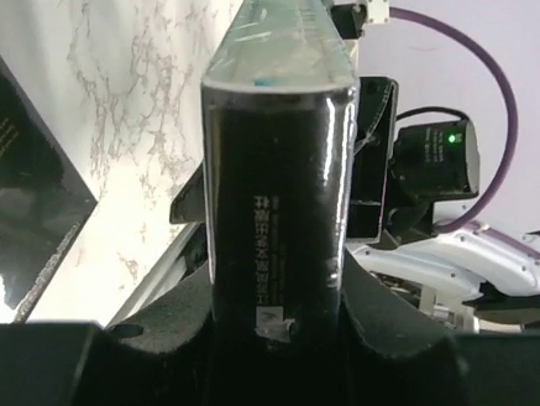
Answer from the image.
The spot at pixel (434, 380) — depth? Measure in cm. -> 4.2 centimeters
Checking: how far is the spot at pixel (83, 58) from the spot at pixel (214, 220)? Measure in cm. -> 31.8 centimeters
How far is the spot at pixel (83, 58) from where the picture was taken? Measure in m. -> 0.347 meters
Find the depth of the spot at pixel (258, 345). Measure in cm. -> 8.4 centimeters
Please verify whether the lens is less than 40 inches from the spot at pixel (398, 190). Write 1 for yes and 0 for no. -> 1
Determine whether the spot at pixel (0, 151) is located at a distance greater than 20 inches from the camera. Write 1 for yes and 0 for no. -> 0
